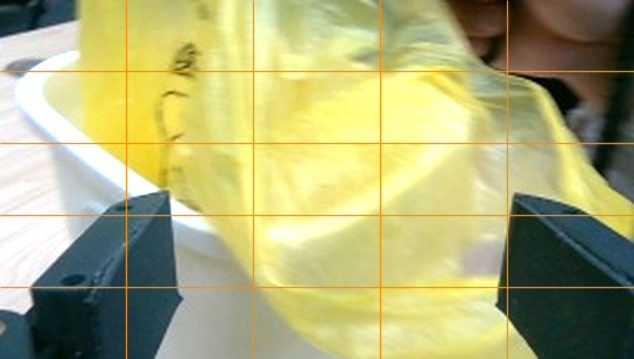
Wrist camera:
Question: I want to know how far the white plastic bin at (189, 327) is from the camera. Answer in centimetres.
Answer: It's roughly 16.1 cm from the lens.

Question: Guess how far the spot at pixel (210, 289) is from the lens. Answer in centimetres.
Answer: I'd estimate 14.6 cm.

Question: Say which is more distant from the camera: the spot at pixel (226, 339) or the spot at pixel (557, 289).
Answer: The spot at pixel (226, 339).

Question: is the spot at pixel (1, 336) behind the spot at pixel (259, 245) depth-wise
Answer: No

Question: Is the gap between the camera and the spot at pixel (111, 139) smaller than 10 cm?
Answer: No

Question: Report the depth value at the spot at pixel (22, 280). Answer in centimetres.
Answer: Roughly 28.7 cm from the viewpoint.

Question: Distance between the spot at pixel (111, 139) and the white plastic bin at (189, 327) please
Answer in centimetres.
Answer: Close to 7.8 cm.

